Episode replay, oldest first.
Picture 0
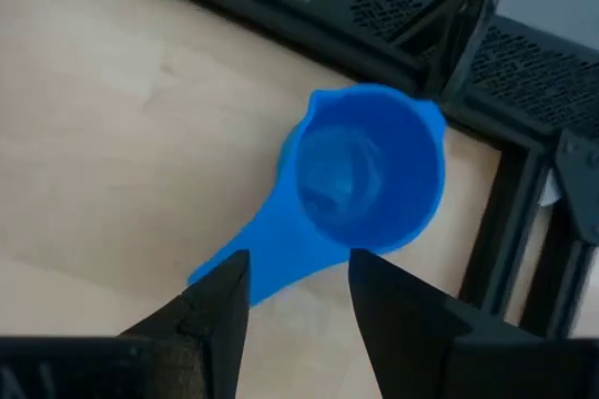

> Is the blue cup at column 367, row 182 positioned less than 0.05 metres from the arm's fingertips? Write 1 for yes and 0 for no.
0
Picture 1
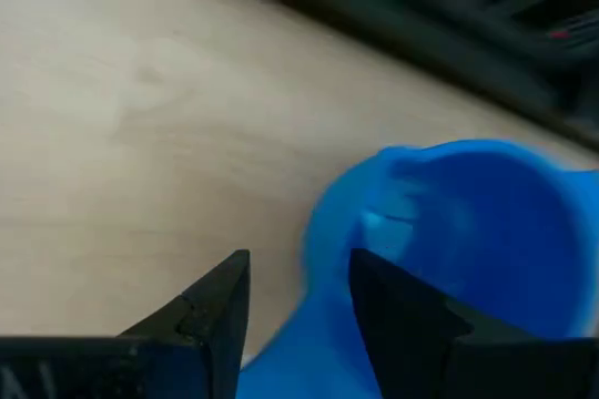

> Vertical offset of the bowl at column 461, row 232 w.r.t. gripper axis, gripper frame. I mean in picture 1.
Up by 0.005 metres
